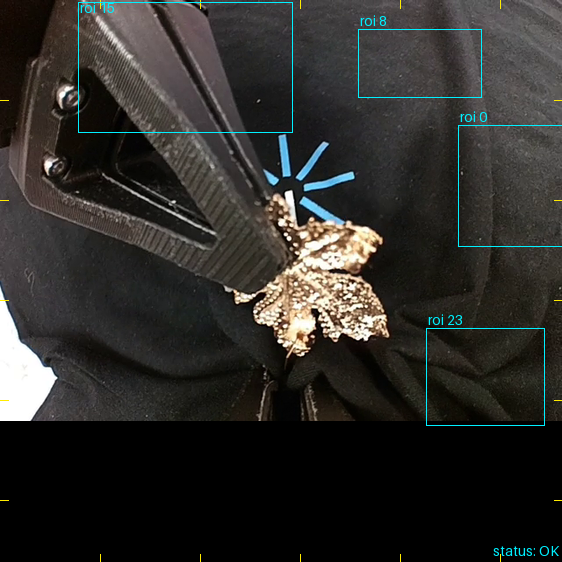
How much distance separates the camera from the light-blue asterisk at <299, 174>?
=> 12.1 centimeters
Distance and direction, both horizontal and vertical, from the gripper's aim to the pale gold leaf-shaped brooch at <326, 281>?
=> Right by 0.9 centimeters and up by 4.4 centimeters
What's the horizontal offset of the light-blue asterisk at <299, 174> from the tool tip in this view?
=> Right by 0.6 centimeters
